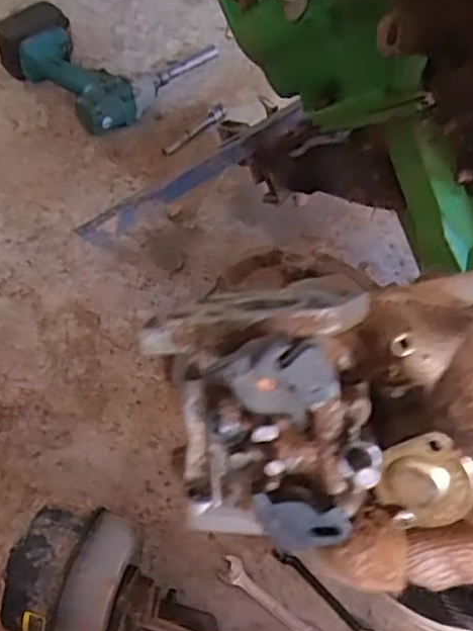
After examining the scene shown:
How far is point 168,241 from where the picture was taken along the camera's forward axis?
3.012 feet

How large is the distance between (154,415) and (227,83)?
1.919 feet

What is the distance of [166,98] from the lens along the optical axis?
1.05 m

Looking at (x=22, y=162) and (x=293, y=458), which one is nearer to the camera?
(x=293, y=458)

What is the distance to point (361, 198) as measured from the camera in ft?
2.39

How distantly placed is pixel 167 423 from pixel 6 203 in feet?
1.38

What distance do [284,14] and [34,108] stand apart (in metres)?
0.62

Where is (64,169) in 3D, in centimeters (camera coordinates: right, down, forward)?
(-25.9, -21.8, 98.1)

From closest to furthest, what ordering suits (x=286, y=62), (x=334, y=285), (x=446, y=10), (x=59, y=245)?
(x=446, y=10) → (x=334, y=285) → (x=286, y=62) → (x=59, y=245)

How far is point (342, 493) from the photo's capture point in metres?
0.16

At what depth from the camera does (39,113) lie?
3.384 feet

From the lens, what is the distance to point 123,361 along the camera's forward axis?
2.645 feet

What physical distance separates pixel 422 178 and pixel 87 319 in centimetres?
45.3

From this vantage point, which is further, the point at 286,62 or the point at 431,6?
the point at 286,62

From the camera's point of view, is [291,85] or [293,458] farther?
[291,85]

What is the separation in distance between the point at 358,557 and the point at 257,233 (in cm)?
79.4

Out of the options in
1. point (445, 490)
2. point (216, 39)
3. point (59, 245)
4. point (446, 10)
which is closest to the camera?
point (445, 490)

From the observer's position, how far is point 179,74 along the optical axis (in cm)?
105.3

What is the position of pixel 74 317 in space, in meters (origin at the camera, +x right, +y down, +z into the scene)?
(-0.213, 0.003, 0.843)

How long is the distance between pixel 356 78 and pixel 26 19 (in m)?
0.66

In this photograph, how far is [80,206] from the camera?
3.102ft

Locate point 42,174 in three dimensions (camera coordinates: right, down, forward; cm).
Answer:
(-28.8, -20.8, 97.1)

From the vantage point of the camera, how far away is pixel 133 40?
1.14 metres
